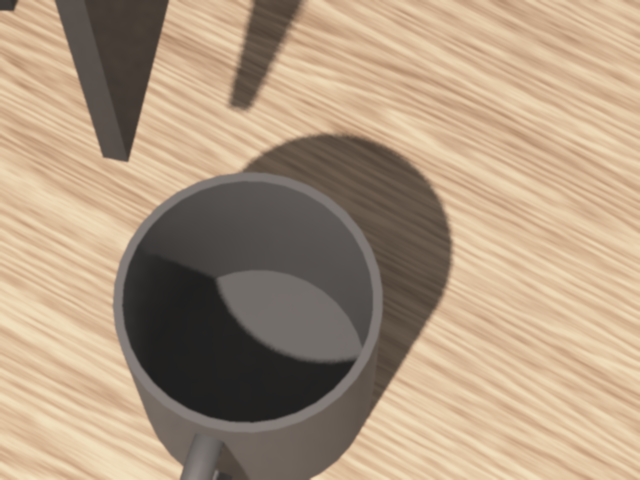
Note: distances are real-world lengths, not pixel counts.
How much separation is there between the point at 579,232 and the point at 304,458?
0.14 m

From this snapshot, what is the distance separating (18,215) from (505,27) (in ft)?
0.66

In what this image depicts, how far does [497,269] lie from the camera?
72.7 cm

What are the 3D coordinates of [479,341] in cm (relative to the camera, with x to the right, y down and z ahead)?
(5.8, 3.7, 71.9)

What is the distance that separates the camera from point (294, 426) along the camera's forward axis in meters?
0.61

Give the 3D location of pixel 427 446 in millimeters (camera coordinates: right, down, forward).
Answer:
(39, 74, 707)

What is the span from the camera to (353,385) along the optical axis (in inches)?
24.13

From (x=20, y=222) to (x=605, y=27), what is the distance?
0.24 meters

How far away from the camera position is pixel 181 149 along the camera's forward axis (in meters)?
0.74

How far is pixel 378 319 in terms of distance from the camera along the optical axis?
61.4 centimetres

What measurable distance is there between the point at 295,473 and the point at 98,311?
100 millimetres

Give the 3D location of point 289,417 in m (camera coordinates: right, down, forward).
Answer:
(-0.009, 0.055, 0.604)

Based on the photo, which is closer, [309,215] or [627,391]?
[309,215]

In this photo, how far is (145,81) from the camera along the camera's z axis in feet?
1.96

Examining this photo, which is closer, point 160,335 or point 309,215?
point 309,215

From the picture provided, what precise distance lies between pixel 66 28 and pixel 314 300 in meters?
0.24

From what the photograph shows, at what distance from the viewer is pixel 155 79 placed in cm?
75.0

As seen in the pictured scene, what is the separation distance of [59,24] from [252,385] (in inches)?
6.40

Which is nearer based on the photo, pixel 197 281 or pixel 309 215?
pixel 309 215

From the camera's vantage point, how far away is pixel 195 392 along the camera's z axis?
709 millimetres

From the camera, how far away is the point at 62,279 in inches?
28.59
